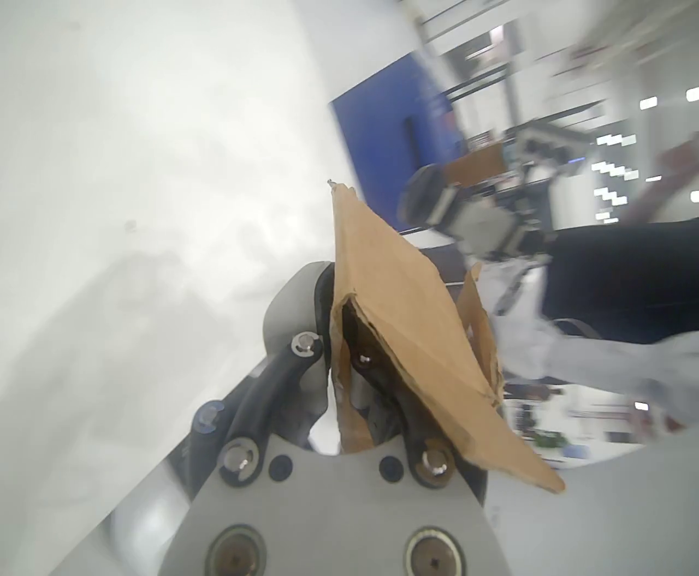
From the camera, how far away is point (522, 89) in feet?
16.009

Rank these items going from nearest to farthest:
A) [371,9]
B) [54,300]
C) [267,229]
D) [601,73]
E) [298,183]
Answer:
[54,300] → [267,229] → [298,183] → [371,9] → [601,73]

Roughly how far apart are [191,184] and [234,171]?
0.238ft

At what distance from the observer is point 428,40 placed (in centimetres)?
551.1

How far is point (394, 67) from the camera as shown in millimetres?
613

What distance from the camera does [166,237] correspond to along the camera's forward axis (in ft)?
0.896

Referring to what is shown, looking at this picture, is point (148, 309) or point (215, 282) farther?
point (215, 282)

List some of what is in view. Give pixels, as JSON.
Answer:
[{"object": "carton", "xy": [393, 328]}]

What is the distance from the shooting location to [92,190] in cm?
22.2

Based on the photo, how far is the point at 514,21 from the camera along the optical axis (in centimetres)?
446.1

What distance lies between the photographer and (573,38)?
4.197 m

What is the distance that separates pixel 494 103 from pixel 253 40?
5235 mm

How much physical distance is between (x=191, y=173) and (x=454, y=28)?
7521mm

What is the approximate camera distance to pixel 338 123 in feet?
2.373

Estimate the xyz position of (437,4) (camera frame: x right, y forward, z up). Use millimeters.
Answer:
(2009, 4891, 5819)

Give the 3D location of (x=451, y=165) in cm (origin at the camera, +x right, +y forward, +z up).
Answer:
(33.2, 75.9, 36.2)

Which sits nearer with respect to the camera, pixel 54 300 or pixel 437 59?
pixel 54 300

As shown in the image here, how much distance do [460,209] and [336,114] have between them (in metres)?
0.619
